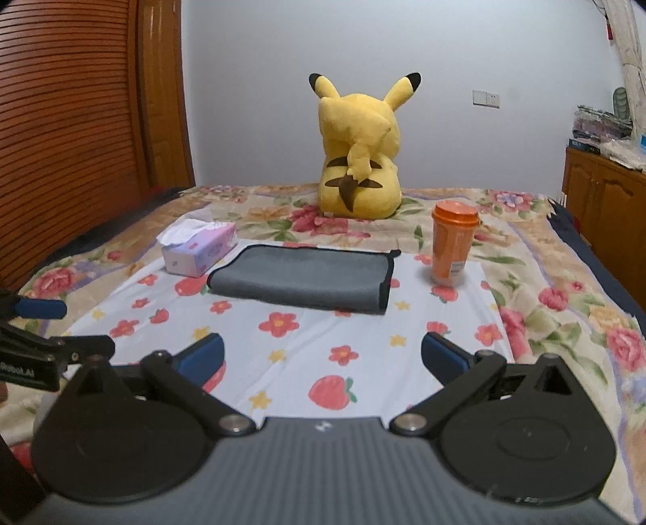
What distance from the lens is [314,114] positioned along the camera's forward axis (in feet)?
5.356

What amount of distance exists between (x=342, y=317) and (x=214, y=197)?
801mm

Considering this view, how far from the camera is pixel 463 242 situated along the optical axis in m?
0.438

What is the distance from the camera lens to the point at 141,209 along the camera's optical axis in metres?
0.851

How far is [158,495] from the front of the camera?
0.032 metres

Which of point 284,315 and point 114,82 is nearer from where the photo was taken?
point 284,315

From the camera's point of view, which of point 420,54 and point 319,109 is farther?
point 420,54

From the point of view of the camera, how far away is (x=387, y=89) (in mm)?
1471

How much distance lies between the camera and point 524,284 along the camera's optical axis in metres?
0.494

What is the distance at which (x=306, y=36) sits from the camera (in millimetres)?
1390

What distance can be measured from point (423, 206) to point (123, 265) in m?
0.862

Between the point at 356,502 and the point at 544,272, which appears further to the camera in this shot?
the point at 544,272

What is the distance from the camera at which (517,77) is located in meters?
1.210

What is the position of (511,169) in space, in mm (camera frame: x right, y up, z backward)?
(1125, 580, -1492)

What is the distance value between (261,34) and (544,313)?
1976mm

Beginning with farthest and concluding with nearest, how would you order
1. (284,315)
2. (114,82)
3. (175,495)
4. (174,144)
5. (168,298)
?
1. (174,144)
2. (114,82)
3. (168,298)
4. (284,315)
5. (175,495)

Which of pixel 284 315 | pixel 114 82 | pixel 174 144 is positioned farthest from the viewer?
pixel 174 144

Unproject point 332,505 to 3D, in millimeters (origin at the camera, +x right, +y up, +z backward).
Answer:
(1, -37, -35)

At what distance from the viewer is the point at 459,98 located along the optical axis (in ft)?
4.556

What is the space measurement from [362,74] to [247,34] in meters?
0.793

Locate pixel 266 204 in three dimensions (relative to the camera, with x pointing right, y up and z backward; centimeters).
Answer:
(-20.3, 20.5, -99.0)

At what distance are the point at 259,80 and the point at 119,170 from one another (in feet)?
3.790

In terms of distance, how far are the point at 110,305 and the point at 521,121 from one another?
79.22 inches
